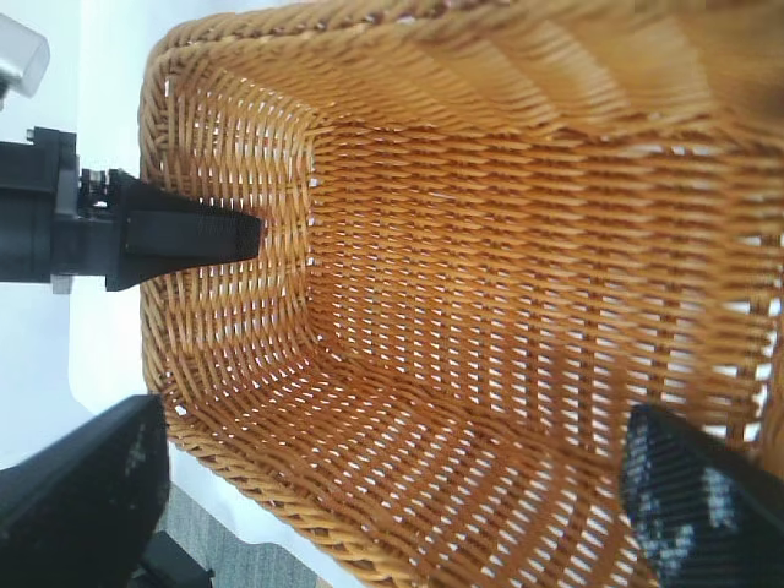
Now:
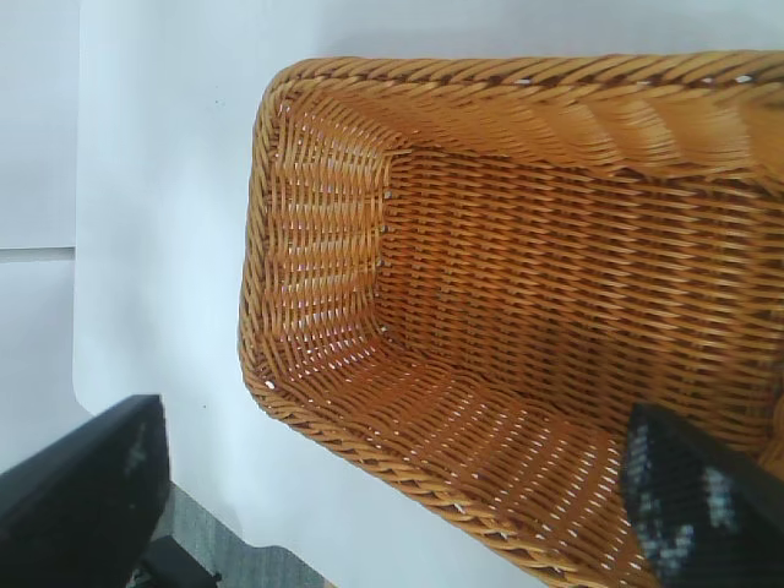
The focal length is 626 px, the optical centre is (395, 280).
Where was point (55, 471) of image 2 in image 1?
on the gripper
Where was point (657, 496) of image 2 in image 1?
on the gripper
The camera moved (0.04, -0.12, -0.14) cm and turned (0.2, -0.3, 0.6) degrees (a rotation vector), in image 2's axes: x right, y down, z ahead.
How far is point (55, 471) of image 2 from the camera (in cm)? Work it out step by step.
Match in image 1: it moves with the camera, so can't triangulate
Depth ≈ 8.8 cm
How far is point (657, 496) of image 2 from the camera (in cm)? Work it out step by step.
Match in image 1: it moves with the camera, so can't triangulate
Depth ≈ 10.8 cm
